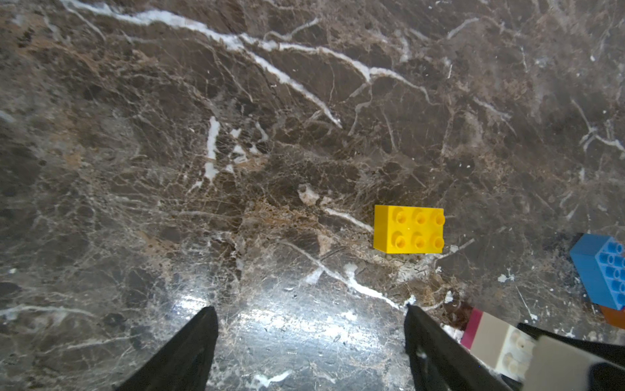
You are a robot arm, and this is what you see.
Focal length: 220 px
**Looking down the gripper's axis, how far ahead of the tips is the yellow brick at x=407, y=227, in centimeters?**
Roughly 6.7 cm.

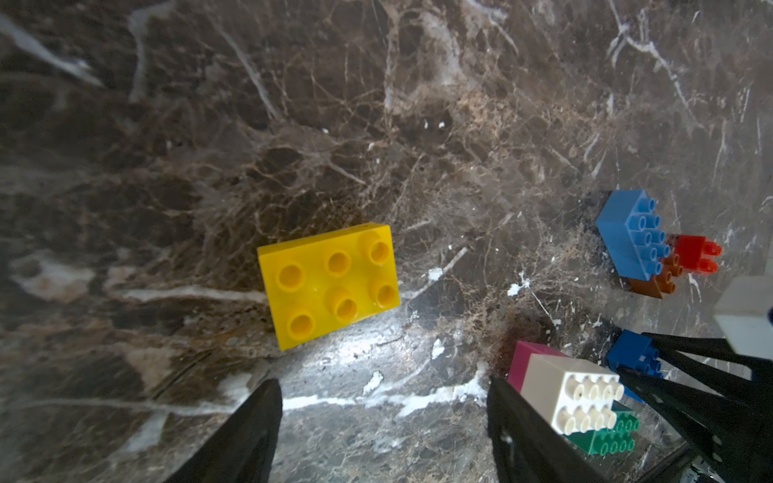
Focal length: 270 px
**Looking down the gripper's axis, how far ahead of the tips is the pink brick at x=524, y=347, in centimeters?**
Roughly 5.8 cm.

